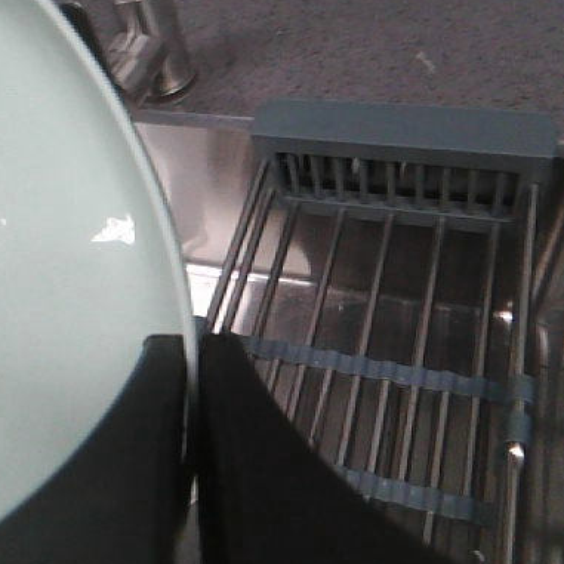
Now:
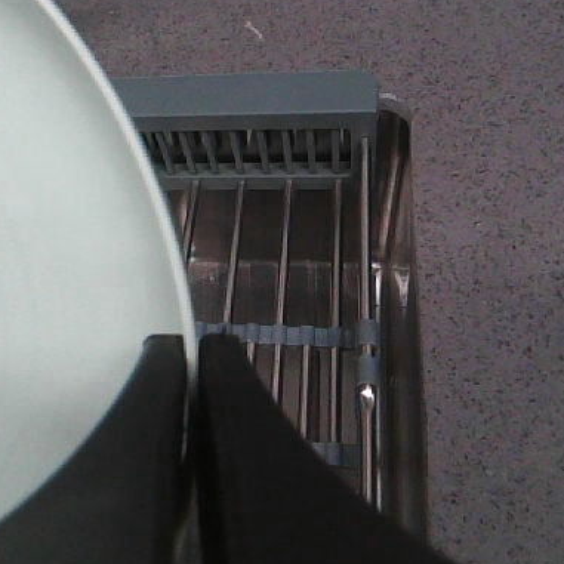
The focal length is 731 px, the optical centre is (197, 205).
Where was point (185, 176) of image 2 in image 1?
[332, 203]
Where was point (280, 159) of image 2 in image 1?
[436, 195]
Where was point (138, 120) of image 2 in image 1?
[291, 141]
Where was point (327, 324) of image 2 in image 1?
[470, 373]
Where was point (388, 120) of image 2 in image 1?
[562, 168]
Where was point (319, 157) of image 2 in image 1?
[479, 198]
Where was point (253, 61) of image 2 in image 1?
[421, 92]
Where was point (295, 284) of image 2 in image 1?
[440, 326]
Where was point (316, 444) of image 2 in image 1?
[446, 496]
